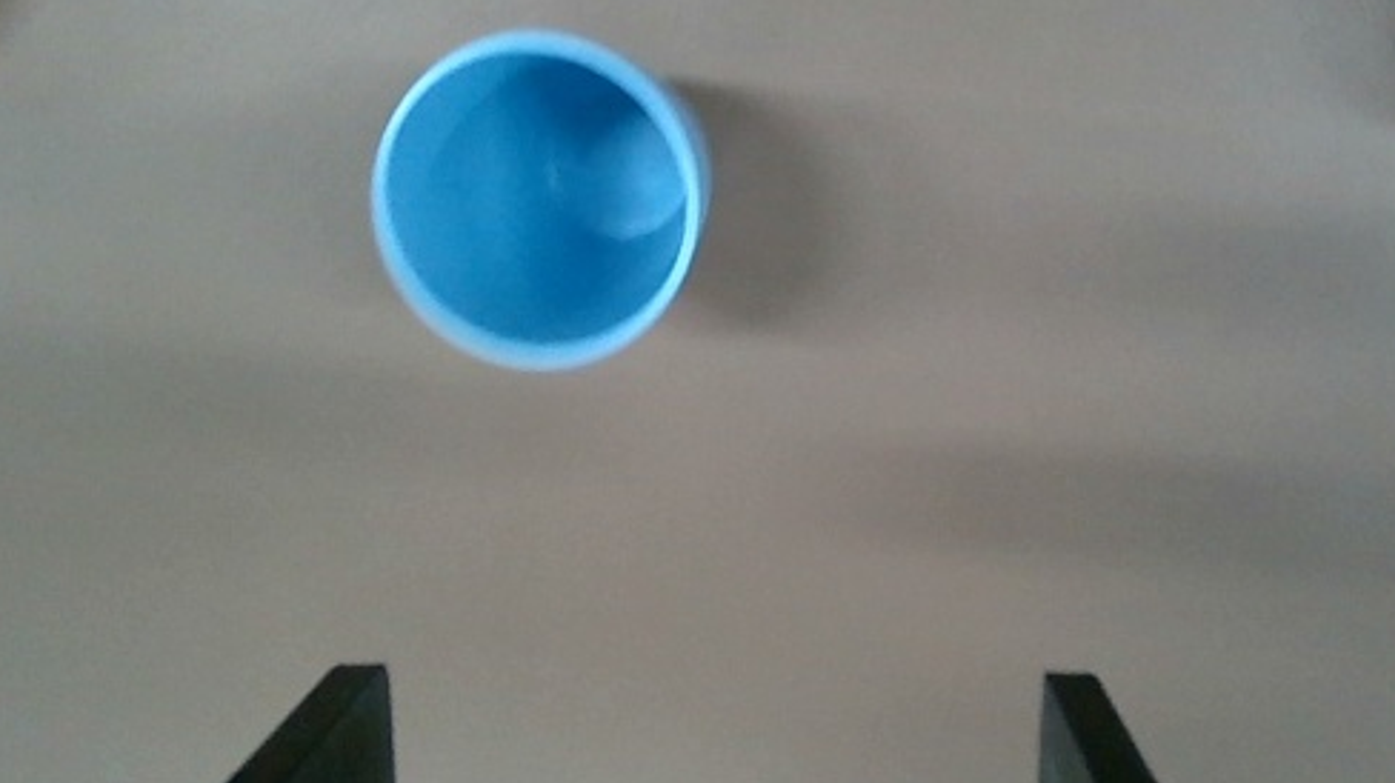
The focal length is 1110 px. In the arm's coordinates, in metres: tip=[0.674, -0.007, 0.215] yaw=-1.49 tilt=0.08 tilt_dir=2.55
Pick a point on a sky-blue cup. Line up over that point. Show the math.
Sky-blue cup: pixel (541, 175)
Going straight down, the gripper lands at: (792, 359)
Offset right in the picture ≈ -0.079 m
Offset up in the picture ≈ 0.064 m
Picture right, in the arm's axes = (cos(yaw), sin(yaw)) = (cos(-1.49), sin(-1.49)) = (0.081, -0.997)
Picture up, in the arm's axes = (-sin(yaw), cos(yaw)) = (0.997, 0.081)
Move = offset right · picture right + offset up · picture up = -0.079 · (0.081, -0.997) + 0.064 · (0.997, 0.081) = (0.057, 0.084) m
Target = tip + move = (0.674, -0.007) + (0.057, 0.084) = (0.731, 0.077) m
Distance to move = √(0.057² + 0.084²) = 0.102 m
Lined up before the move (within 0.02 m)? 0.102 ≥ 0.02, so no
